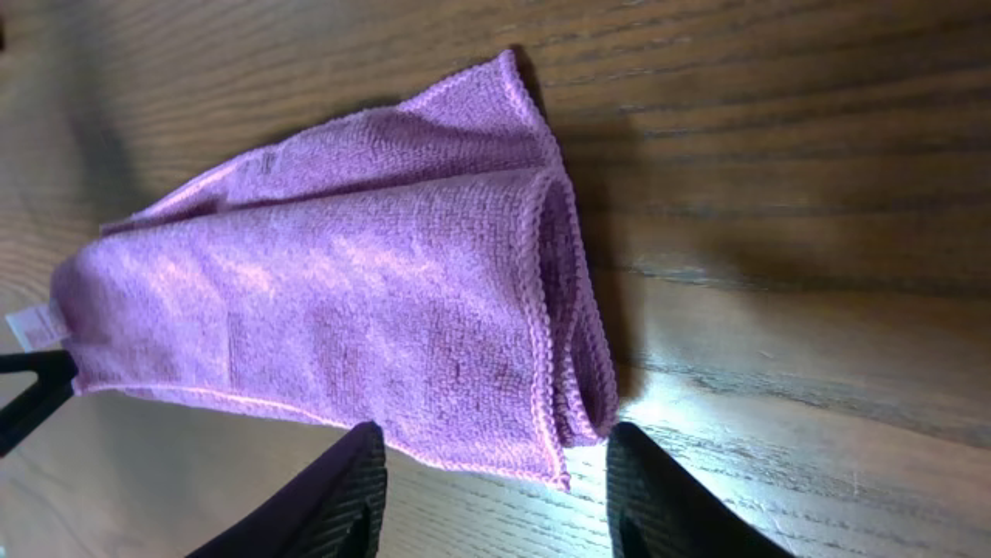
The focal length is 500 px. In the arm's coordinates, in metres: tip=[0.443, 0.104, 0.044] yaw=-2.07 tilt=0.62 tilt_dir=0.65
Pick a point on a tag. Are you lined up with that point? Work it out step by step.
Tag: at (33, 334)
Spot straight below the gripper: (561, 402)
Offset right in the image ≈ -0.335 m
Offset up in the image ≈ -0.039 m (as if seen from straight overhead; perspective puts the point's pixel above the landing spot)
Image right, in the arm's axes = (cos(yaw), sin(yaw)) = (cos(-2.07), sin(-2.07)) = (-0.479, -0.878)
Image up, in the arm's axes = (-sin(yaw), cos(yaw)) = (0.878, -0.479)
Move = offset right × image right + offset up × image up = -0.335 × (-0.479, -0.878) + (-0.039) × (0.878, -0.479) = (0.126, 0.313) m
Target = tip + move = (0.443, 0.104) + (0.126, 0.313) = (0.569, 0.417) m
Distance to move = √(0.126² + 0.313²) = 0.337 m
Lined up (within 0.02 m)? 0.337 ≥ 0.02, so no
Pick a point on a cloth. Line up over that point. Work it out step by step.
Cloth: at (346, 285)
Spot straight below the gripper: (561, 402)
Offset right in the image ≈ -0.077 m
Offset up in the image ≈ 0.018 m
Image right, in the arm's axes = (cos(yaw), sin(yaw)) = (cos(-2.07), sin(-2.07)) = (-0.479, -0.878)
Image up, in the arm's axes = (-sin(yaw), cos(yaw)) = (0.878, -0.479)
Move = offset right × image right + offset up × image up = -0.077 × (-0.479, -0.878) + 0.018 × (0.878, -0.479) = (0.053, 0.059) m
Target = tip + move = (0.443, 0.104) + (0.053, 0.059) = (0.496, 0.163) m
Distance to move = √(0.053² + 0.059²) = 0.079 m
Already lined up (within 0.02 m)? 0.079 ≥ 0.02, so no
